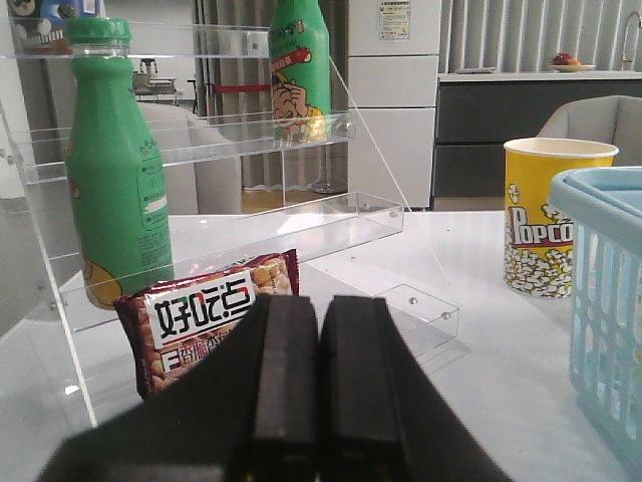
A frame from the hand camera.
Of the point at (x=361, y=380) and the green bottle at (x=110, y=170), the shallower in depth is the point at (x=361, y=380).
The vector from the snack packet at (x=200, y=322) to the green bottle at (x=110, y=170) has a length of 12.7 centimetres.
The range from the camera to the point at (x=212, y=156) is 46.8 centimetres.
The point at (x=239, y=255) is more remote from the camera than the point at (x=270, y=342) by 33.0 centimetres.
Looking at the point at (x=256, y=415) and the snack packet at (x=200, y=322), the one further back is the snack packet at (x=200, y=322).
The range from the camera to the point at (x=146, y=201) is 36.7 centimetres.
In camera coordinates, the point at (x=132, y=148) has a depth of 35.3 centimetres.
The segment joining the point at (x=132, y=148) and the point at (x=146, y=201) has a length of 4.0 centimetres.
